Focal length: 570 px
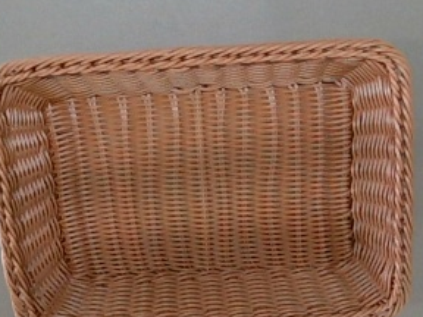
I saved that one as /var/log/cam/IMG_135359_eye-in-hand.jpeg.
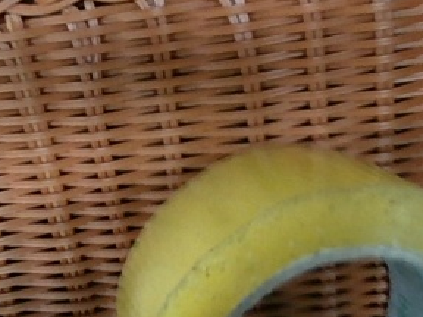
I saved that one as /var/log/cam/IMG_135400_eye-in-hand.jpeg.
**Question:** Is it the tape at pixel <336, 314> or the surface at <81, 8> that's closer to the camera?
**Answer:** the surface at <81, 8>

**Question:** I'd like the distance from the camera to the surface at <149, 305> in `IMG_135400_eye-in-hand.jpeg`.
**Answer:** 0.133m

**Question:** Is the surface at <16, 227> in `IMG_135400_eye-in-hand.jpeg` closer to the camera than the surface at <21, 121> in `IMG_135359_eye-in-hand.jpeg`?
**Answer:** yes

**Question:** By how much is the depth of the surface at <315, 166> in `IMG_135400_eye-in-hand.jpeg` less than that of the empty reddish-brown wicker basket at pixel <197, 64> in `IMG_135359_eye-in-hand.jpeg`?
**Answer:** 0.302m

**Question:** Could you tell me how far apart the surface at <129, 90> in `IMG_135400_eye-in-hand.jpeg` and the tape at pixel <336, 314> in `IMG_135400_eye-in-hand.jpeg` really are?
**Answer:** 0.107m

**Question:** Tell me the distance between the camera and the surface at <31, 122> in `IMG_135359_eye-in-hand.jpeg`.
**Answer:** 0.490m

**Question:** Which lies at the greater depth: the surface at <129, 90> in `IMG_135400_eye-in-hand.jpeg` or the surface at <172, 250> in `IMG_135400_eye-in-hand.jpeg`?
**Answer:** the surface at <129, 90> in `IMG_135400_eye-in-hand.jpeg`

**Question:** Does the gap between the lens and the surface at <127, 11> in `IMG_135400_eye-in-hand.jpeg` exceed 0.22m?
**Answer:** no

